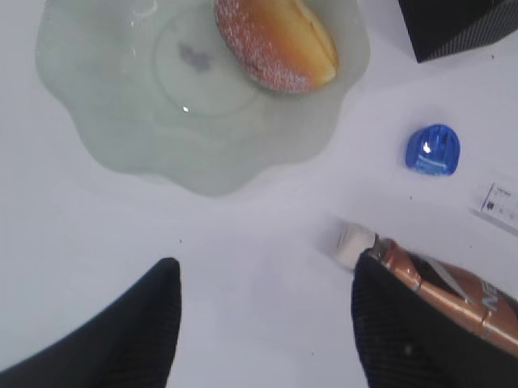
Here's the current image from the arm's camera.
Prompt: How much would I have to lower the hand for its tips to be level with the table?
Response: 19.0 cm

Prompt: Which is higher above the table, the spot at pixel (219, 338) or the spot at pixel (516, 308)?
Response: The spot at pixel (516, 308)

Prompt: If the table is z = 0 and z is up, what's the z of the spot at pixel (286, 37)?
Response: 6.8 cm

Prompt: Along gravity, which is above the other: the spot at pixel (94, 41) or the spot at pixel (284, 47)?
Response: The spot at pixel (284, 47)

